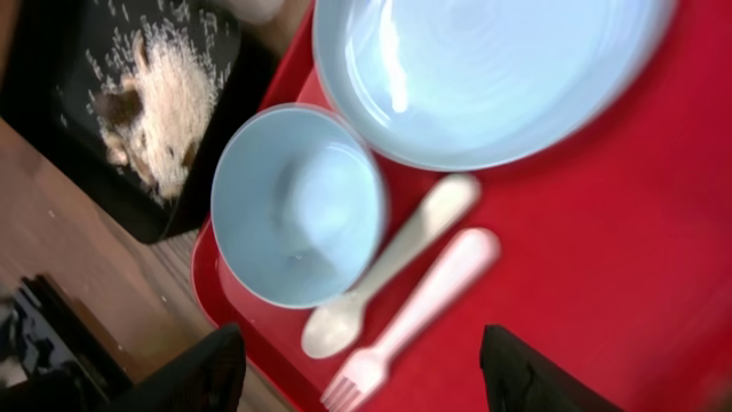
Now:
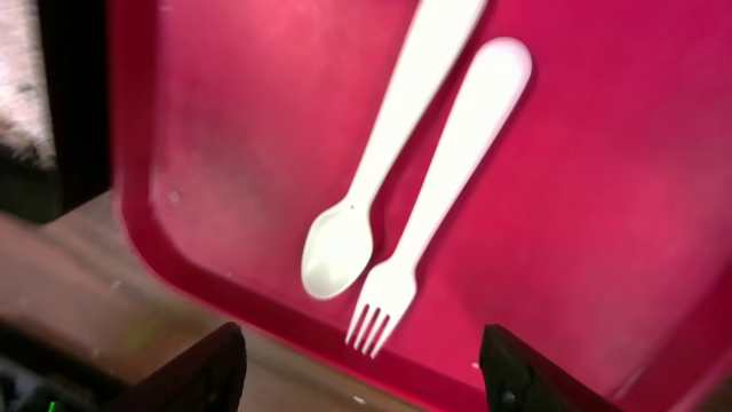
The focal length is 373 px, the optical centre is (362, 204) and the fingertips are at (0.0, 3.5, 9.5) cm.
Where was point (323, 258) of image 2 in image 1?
[323, 329]
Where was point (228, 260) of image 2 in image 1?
[255, 309]
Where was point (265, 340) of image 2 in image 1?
[259, 380]
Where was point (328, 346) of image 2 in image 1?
[306, 400]
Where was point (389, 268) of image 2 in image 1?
[369, 356]
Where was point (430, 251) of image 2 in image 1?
[404, 354]
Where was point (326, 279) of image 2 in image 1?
[319, 343]
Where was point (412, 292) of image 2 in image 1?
[383, 379]
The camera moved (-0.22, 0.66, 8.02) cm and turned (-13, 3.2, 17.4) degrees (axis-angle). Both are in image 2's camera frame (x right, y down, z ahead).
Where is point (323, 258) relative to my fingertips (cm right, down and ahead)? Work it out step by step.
Same point in image 1: (323, 329)
Lens distortion: small
With the camera's turn undone = (323, 329) rotated by (13, -3.2, -17.4) degrees = (330, 250)
Disparity in y = 250 − 258 = -8 px, too small to triangulate
Depth by eye ≈ 18.8 cm
Right of the camera = (x − centre x) × depth ÷ focal length = (323 − 362) × 18.8 ÷ 373 = -2.0 cm
Down from the camera = (y − centre y) × depth ÷ focal length = (258 − 204) × 18.8 ÷ 373 = 2.7 cm
From the fingertips = (right, down, depth) − fingertips = (-2.0, 2.7, 18.8) − (0.0, 3.5, 9.5) = (-2.0, -0.8, 9.3) cm
Would the fingertips close on that exact spot? no
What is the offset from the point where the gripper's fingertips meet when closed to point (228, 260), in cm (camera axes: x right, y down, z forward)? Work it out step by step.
Same point in image 1: (255, 309)
Lens distortion: small
With the camera's turn undone = (255, 309) rotated by (13, -3.2, -17.4) degrees = (261, 253)
Disparity in x = 261 − 228 = 33 px
Pixels from centre = 261 − 362 = -101 px
Depth = (focal length × move right − pixels from centre × move ahead) ÷ disparity = (373 × (-0.22) − (-101) × 8.02) ÷ 33 = (-82.06 − (-810.02)) ÷ 33 = 727.96 ÷ 33 = 22.1 cm
Right of the camera = (x − centre x) × depth ÷ focal length = (228 − 362) × 22.1 ÷ 373 = -7.9 cm
Down from the camera = (y − centre y) × depth ÷ focal length = (260 − 204) × 22.1 ÷ 373 = 3.3 cm
From the fingertips = (right, down, depth) − fingertips = (-7.9, 3.3, 22.1) − (0.0, 3.5, 9.5) = (-7.9, -0.2, 12.6) cm
Would the fingertips close on that exact spot? no
